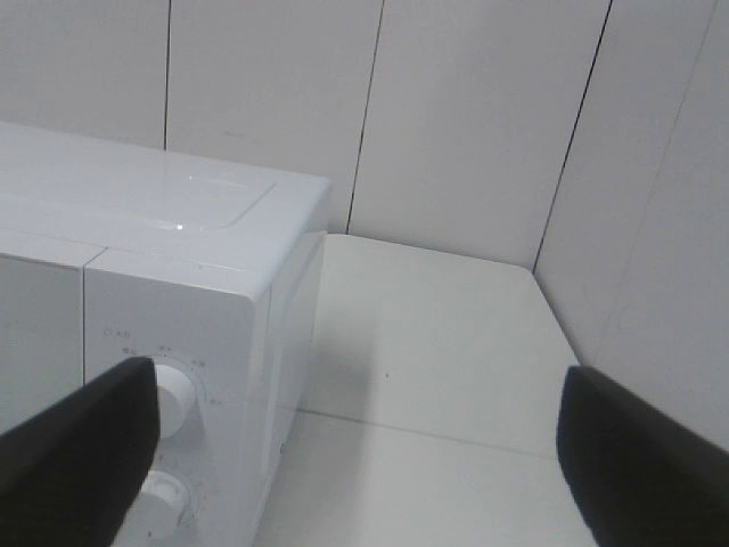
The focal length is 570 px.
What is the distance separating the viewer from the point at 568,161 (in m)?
0.978

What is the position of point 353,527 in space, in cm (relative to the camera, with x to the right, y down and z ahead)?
(-1.0, 22.9, 47.8)

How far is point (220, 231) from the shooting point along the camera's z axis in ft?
1.227

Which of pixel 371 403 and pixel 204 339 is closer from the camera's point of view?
pixel 204 339

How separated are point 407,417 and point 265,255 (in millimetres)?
347

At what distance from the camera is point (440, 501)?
0.518 meters

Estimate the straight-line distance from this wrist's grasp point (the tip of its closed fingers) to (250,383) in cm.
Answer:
21.4

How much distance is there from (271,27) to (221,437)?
773mm

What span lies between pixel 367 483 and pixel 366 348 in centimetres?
23.6

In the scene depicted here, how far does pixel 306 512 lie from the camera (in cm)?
48.5

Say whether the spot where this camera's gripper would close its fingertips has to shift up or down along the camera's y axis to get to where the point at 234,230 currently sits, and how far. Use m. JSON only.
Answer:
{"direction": "up", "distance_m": 0.046}

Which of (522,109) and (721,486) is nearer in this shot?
(721,486)

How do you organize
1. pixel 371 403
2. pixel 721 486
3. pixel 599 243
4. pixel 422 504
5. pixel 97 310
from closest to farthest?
pixel 721 486, pixel 97 310, pixel 422 504, pixel 371 403, pixel 599 243

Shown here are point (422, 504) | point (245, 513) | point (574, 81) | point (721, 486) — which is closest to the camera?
point (721, 486)

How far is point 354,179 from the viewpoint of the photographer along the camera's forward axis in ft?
3.374

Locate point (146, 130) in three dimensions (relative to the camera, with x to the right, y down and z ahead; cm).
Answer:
(-38.4, -21.4, 100.5)

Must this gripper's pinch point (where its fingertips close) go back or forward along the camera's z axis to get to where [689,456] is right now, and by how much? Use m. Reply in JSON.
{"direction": "back", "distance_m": 0.036}

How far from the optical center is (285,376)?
452 millimetres

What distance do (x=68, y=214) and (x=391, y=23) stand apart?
699 millimetres

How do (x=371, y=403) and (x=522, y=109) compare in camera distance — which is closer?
(x=371, y=403)

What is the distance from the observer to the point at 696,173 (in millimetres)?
592

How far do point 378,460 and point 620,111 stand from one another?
0.584 m

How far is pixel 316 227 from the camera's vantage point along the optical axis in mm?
487

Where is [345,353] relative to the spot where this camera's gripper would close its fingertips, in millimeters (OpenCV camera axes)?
(-25, 98, 606)

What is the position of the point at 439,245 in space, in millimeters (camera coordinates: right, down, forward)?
(140, -13, 1076)

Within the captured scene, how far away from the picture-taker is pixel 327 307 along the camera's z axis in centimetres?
83.4

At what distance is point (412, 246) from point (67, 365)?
2.721ft
